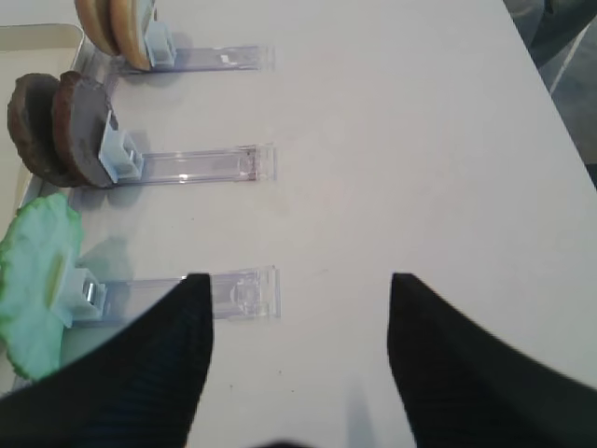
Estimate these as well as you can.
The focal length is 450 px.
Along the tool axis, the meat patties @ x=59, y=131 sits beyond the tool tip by 21.7 cm.
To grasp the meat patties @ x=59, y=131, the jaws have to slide left.
